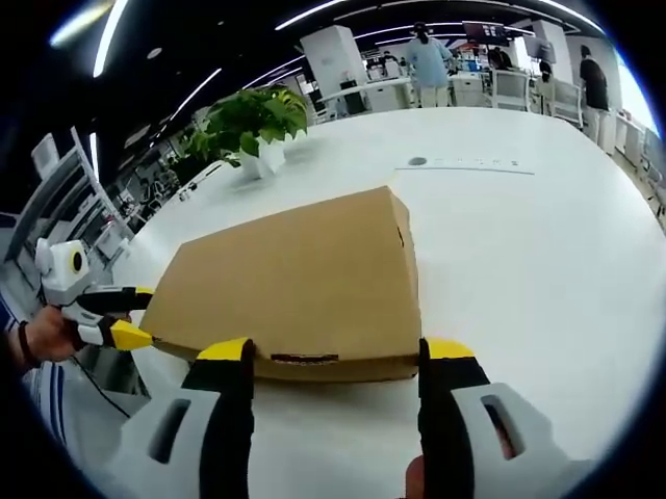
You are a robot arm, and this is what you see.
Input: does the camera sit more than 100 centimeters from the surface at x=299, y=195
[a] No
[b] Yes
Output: [a]
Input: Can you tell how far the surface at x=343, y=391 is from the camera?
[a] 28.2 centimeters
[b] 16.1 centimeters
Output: [b]
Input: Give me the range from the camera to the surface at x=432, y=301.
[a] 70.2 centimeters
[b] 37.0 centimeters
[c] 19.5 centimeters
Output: [c]
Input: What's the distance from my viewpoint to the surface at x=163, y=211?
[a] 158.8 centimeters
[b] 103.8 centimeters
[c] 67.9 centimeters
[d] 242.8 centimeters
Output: [b]
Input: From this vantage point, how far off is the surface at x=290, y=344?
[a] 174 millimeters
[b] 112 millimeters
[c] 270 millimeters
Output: [b]
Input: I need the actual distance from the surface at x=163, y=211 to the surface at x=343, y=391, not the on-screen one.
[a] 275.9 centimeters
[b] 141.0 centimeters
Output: [b]
